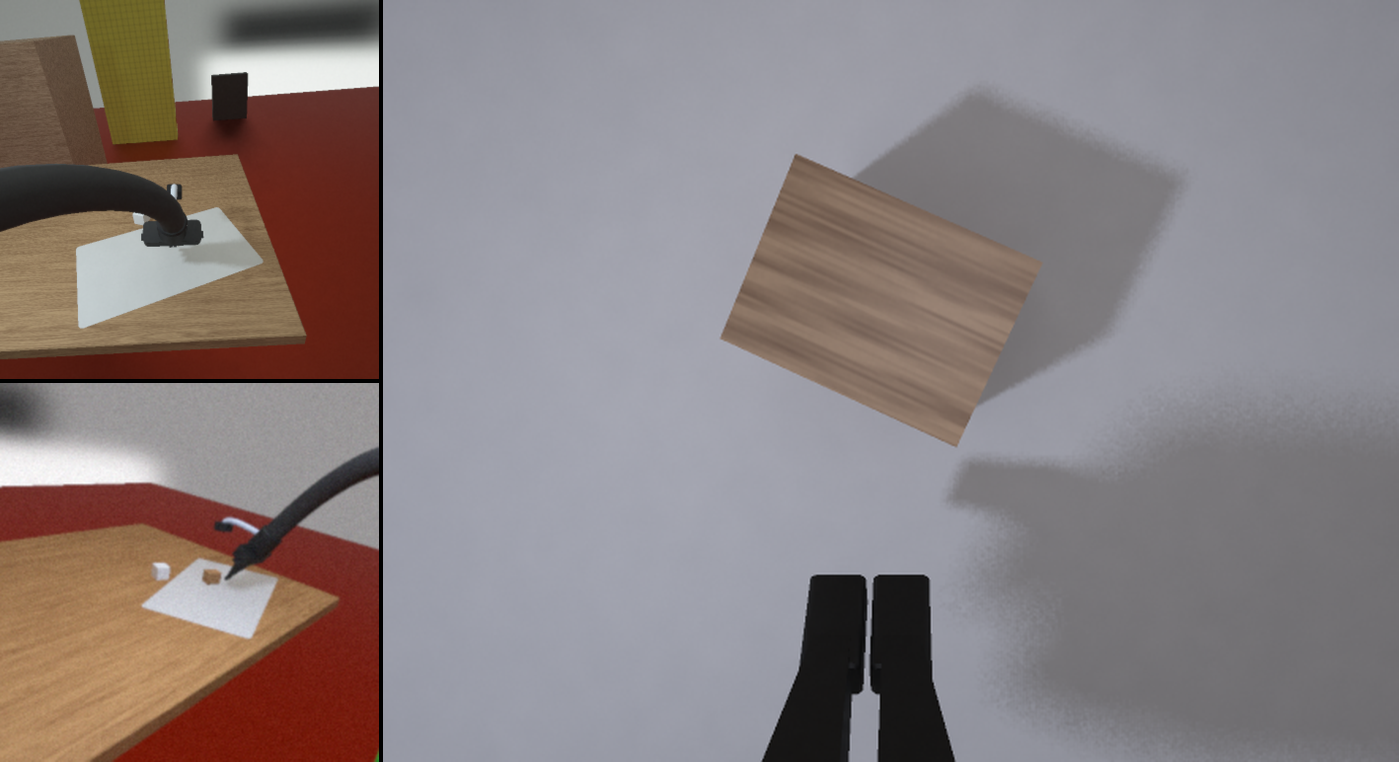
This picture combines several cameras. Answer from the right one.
How far must the jaws travel forward to reach the level of the block at pixel x=879, y=300 (m)?
0.02
